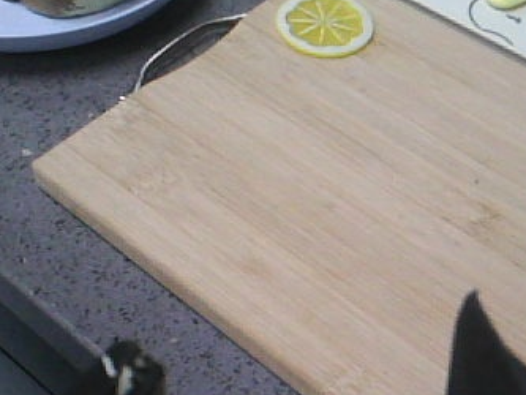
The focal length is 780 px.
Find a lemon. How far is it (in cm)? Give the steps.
Pixel: (327, 24)
Opposite edges: (277, 23), (373, 23)
Apparent size = 373 − 277 = 96 px
True size ≈ 5.7 cm
Depth = focal length × true size ÷ apparent size = 780 × 5.7 ÷ 96 = 46.3 cm
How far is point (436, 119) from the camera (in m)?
0.42
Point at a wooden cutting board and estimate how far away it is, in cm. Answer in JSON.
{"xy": [324, 204], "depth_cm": 37.6}
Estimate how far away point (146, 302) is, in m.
0.35
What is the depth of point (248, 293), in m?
0.34
